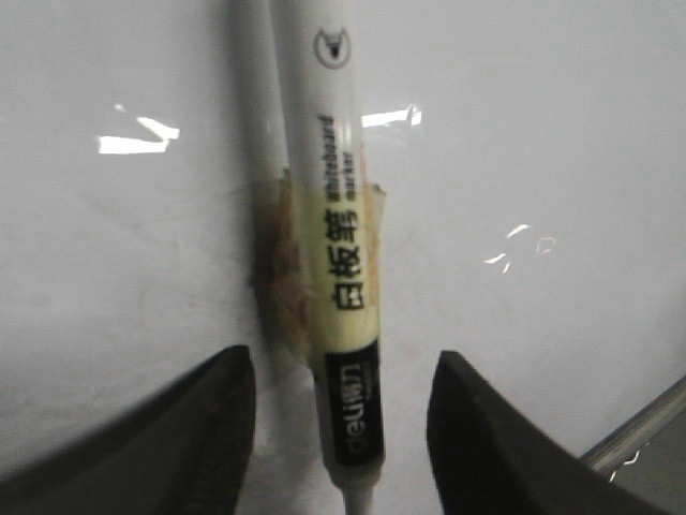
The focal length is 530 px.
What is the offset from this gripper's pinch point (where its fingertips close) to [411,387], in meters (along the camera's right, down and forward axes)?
(0.020, 0.012, 0.041)

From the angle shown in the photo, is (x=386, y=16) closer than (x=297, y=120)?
No

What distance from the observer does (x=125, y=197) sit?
96mm

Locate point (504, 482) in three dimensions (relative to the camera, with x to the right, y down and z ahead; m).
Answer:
(0.022, 0.033, 0.072)

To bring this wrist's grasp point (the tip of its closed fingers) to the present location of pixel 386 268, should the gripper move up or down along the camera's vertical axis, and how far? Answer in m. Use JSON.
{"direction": "up", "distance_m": 0.024}

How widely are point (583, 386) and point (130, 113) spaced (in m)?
0.21

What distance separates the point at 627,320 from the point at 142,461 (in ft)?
0.73

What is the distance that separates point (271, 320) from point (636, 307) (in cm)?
18.5

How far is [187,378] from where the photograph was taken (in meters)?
0.11

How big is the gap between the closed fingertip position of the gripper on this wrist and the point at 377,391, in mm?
17

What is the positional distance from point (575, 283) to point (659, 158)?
6.6cm

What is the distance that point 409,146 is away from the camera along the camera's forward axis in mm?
135

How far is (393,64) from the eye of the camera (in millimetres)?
126

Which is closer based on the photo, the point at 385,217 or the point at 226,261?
the point at 226,261

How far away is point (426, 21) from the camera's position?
12.9 cm

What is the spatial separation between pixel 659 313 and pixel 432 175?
6.88 inches

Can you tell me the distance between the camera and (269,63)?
0.351 feet

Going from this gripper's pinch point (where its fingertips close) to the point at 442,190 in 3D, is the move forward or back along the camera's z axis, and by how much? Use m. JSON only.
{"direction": "forward", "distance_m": 0.030}

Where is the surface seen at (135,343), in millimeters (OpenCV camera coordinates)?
(-41, 21, 104)

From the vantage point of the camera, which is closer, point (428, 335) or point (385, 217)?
point (385, 217)

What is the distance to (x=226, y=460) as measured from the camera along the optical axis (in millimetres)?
89

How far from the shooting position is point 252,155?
0.358 feet

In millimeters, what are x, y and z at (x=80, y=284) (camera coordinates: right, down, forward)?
(-47, 9, 95)

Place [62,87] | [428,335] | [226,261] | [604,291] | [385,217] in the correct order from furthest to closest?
1. [604,291]
2. [428,335]
3. [385,217]
4. [226,261]
5. [62,87]

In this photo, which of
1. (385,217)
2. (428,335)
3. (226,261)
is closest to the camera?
(226,261)

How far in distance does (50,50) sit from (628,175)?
0.645ft

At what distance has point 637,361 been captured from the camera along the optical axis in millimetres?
250
